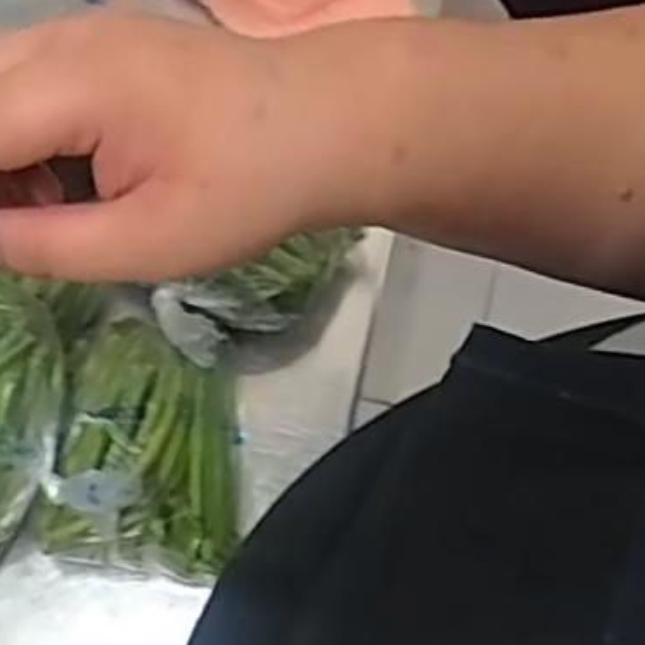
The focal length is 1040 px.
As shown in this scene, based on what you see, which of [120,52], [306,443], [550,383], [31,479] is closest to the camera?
[550,383]

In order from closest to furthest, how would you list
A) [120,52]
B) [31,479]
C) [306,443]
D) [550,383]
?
[550,383]
[120,52]
[31,479]
[306,443]

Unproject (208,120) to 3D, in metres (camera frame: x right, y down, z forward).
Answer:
(-0.031, -0.052, 0.279)

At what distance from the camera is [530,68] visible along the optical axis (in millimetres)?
342

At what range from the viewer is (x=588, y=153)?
1.138ft

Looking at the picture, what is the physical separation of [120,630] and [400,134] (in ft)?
1.52

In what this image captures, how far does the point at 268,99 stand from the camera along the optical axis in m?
0.29

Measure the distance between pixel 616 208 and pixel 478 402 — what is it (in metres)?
0.14

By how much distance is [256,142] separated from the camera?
285 millimetres

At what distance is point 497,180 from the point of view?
1.126ft

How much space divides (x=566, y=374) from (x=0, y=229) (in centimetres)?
15.3

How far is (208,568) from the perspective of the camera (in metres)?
0.43

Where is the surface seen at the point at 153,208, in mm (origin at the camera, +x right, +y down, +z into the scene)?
(-46, -30, 281)

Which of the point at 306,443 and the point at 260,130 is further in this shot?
the point at 306,443

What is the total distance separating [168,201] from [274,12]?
1.032 ft

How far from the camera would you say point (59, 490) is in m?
0.41

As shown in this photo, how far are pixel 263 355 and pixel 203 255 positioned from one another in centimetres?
22.3

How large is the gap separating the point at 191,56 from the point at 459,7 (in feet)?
3.38

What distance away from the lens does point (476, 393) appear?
0.829 ft

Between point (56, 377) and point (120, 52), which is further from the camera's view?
point (56, 377)

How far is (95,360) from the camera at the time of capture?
0.43 m

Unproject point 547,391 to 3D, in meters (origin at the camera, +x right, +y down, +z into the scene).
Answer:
(0.048, 0.016, 0.235)

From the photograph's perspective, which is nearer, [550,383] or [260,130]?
[550,383]
